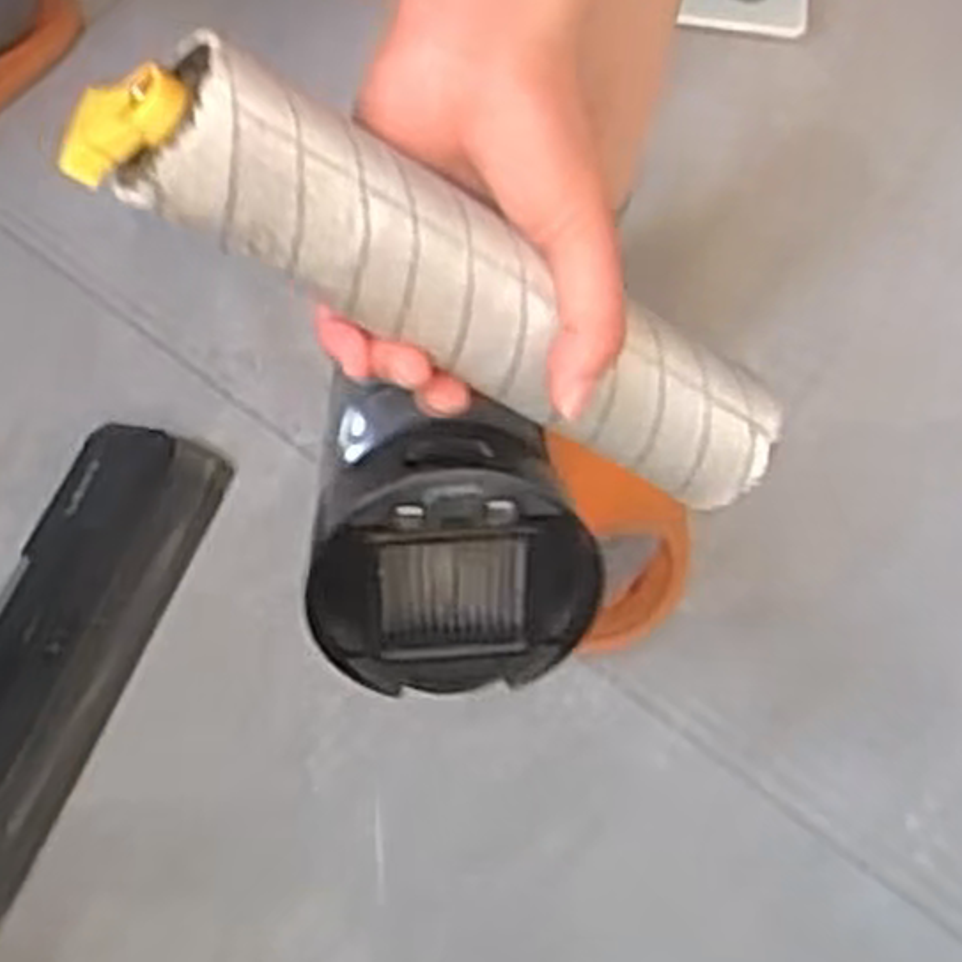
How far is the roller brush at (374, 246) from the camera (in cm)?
42.0
